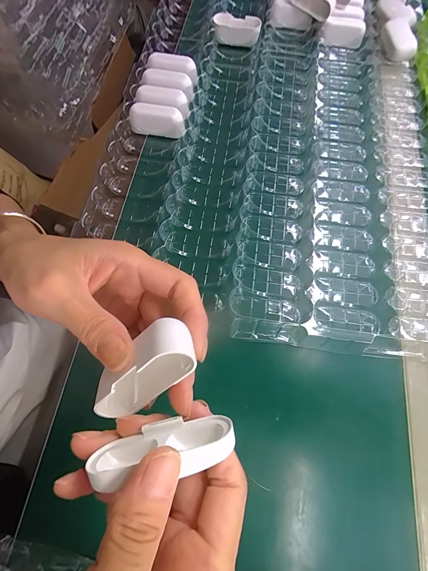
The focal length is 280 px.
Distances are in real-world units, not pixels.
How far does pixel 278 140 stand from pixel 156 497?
1.209 ft

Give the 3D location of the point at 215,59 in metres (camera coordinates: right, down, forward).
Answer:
(0.004, -0.315, 0.397)

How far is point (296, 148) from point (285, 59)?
0.557 ft

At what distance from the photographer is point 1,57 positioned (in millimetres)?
586

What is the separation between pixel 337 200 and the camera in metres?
0.316

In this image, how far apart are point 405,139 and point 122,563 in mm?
466

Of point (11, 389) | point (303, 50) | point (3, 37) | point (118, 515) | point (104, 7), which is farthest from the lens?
point (104, 7)

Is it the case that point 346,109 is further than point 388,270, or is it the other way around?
point 346,109

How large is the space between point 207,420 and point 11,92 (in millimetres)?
930

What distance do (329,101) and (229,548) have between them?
465 mm

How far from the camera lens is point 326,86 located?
38.6 cm

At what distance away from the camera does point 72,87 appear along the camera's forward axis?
0.751 metres

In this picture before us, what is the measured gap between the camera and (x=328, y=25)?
0.395 metres

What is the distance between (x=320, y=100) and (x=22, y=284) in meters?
0.415

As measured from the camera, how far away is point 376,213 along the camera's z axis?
1.016 feet

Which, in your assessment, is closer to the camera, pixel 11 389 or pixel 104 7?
pixel 11 389

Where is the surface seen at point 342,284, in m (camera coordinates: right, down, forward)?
(0.131, -0.001, 0.282)

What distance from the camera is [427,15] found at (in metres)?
0.409

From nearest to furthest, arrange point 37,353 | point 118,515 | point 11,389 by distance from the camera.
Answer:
point 118,515 → point 11,389 → point 37,353

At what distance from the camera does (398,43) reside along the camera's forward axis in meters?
0.386

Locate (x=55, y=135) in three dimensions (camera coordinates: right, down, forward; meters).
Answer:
(-0.435, -0.414, 0.795)

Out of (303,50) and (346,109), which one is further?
(303,50)

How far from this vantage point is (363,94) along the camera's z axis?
0.378m
